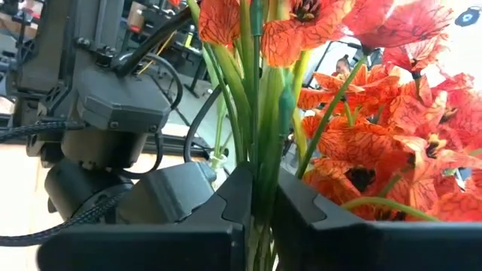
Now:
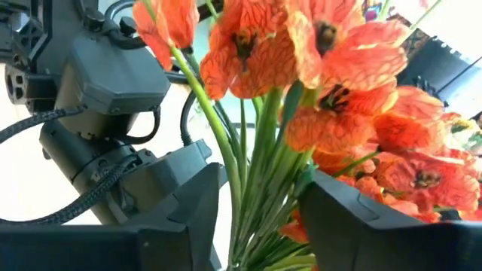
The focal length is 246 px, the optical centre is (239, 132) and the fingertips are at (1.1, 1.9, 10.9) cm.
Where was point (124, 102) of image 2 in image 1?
[123, 116]
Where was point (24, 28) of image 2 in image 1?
[50, 90]
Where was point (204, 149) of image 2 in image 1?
[207, 169]
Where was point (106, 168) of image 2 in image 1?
[104, 199]
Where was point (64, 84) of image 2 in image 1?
[70, 109]
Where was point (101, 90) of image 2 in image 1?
[100, 102]
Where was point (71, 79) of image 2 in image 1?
[75, 101]
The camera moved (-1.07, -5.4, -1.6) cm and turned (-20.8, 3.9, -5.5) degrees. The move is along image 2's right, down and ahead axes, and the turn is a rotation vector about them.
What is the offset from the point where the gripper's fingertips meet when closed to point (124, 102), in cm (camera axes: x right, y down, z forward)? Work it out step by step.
Same point in image 1: (123, 116)
Lens distortion: small
Corrected for the turn = (123, 116) rotated by (20.8, -3.9, 5.5) degrees = (95, 3)
Disparity in y = 3 - 102 = -99 px
Pixels from centre = 3 - 132 = -129 px
Depth = (focal length * move down - pixels from centre * move ahead) / disparity = (246 * (-5.4) - (-129) * (-1.6)) / (-99) = (-1328.4 - 206.4) / (-99) = -1534.8 / (-99) = 15.5 cm
Right of the camera = (x - centre x) * depth / focal length = (124 - 239) * 15.5 / 246 = -7.2 cm
Down from the camera = (y - centre y) * depth / focal length = (102 - 132) * 15.5 / 246 = -1.9 cm
From the fingertips = (right, down, depth) - fingertips = (-7.2, -1.9, 15.5) - (1.1, 1.9, 10.9) = (-8.3, -3.8, 4.6) cm
If I closed now, would that point be between the fingertips? no
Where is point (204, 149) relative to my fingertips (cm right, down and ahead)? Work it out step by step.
Same point in image 1: (207, 169)
Lens distortion: small
Corrected for the turn = (207, 169) rotated by (20.8, -3.9, 5.5) degrees = (190, 74)
Disparity in y = 74 - 149 = -75 px
Pixels from centre = 74 - 132 = -58 px
Depth = (focal length * move down - pixels from centre * move ahead) / disparity = (246 * (-5.4) - (-58) * (-1.6)) / (-75) = (-1328.4 - 92.8) / (-75) = -1421.2 / (-75) = 18.9 cm
Right of the camera = (x - centre x) * depth / focal length = (204 - 239) * 18.9 / 246 = -2.7 cm
Down from the camera = (y - centre y) * depth / focal length = (149 - 132) * 18.9 / 246 = 1.3 cm
From the fingertips = (right, down, depth) - fingertips = (-2.7, 1.3, 18.9) - (1.1, 1.9, 10.9) = (-3.8, -0.6, 8.0) cm
If I closed now, would that point be between the fingertips? no
